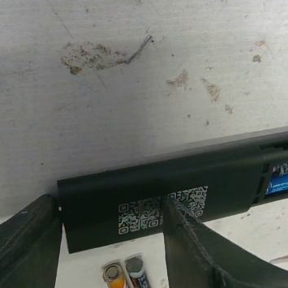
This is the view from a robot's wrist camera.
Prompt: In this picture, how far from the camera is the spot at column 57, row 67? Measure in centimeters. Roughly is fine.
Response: Around 12 cm

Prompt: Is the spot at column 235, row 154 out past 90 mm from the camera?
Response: Yes

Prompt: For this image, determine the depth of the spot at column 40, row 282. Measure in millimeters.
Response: Around 107 mm

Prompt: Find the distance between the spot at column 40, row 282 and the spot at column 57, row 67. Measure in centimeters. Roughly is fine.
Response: Around 7 cm

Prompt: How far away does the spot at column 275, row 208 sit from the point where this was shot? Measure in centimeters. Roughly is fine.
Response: Around 21 cm

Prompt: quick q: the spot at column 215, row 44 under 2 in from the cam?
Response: No

